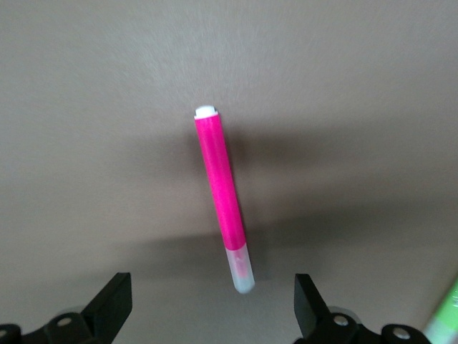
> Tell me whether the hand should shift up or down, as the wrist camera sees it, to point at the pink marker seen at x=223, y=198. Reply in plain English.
Shift up, then it points at the pink marker seen at x=223, y=198.
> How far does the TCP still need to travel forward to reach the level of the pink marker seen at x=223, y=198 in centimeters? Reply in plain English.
That'd be 2.5 cm.
